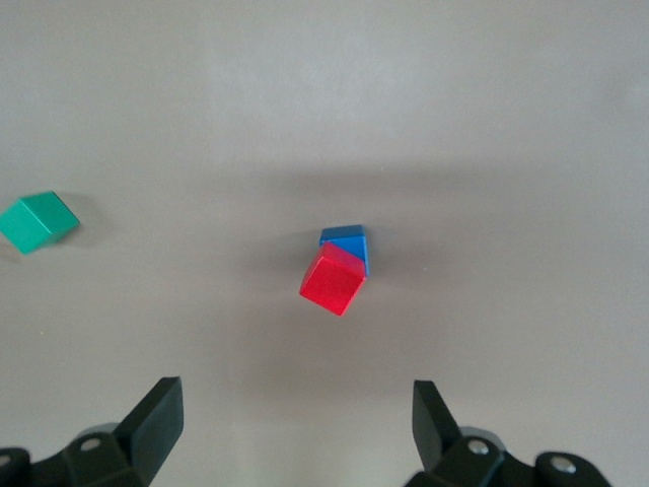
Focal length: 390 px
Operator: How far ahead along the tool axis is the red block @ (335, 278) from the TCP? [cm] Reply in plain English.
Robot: Projected onto the approach axis, the distance from the fingertips to the red block @ (335, 278) comes to 22.5 cm.
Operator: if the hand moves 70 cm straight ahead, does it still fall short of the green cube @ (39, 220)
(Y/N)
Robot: N.
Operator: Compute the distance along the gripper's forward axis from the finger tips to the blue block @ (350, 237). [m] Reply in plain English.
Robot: To be level with the blue block @ (350, 237), the gripper must still advance 0.265 m.
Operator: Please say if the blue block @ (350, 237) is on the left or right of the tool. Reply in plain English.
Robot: To grasp the blue block @ (350, 237), the jaws have to slide right.
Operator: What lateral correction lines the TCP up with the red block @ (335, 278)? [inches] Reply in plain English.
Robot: The side offset from the fingertips to the red block @ (335, 278) works out to 0.8 in right.
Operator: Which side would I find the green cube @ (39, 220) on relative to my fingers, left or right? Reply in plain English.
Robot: Relative to my fingers, the green cube @ (39, 220) is on my left.
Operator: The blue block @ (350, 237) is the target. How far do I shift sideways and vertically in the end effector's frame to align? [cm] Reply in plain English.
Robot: To line the gripper up with the blue block @ (350, 237) in its own frame, it should move 3.8 cm right and 3.7 cm up.
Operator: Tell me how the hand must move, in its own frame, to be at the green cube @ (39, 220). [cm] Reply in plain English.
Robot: The TCP reaches the green cube @ (39, 220) after a tool-frame translation of 30.6 cm left, 5.5 cm up and 27.8 cm forward.
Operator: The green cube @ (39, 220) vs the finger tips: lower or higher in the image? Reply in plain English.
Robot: In the image, the green cube @ (39, 220) appears higher than the finger tips.
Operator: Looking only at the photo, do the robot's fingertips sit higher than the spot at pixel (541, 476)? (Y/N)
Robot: Y.
